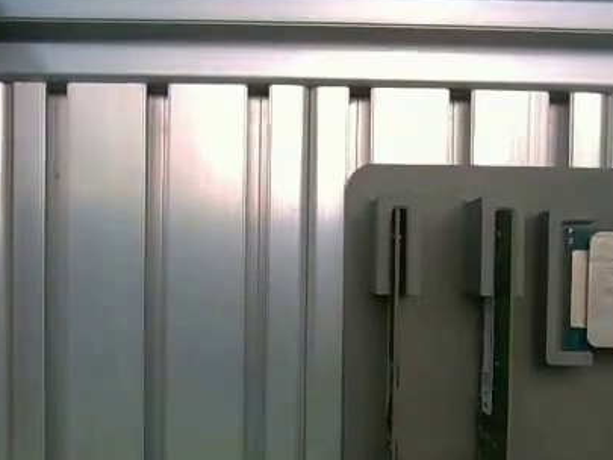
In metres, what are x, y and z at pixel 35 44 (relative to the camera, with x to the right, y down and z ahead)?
(-0.107, -0.073, 0.245)

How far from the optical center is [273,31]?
0.803 feet

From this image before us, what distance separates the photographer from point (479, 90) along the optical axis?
242 mm

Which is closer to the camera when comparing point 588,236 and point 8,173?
point 588,236

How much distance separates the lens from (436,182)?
0.762 ft

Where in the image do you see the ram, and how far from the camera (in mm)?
(394,374), 215 mm

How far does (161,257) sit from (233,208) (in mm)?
35

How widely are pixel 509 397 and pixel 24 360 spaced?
0.185 meters

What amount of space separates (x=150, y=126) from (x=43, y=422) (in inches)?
4.96

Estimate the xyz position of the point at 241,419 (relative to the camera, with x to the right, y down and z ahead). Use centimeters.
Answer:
(-2.6, 7.5, 23.1)

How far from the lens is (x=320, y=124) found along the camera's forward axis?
9.51 inches

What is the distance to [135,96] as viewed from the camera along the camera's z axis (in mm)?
242

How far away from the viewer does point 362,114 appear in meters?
0.244

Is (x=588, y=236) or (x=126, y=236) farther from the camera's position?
(x=126, y=236)

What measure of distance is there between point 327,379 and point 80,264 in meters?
0.108

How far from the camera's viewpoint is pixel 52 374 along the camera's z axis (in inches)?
9.21

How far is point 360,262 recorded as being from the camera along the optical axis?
23.2 cm

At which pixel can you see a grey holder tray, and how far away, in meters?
[594, 433], 0.222 meters
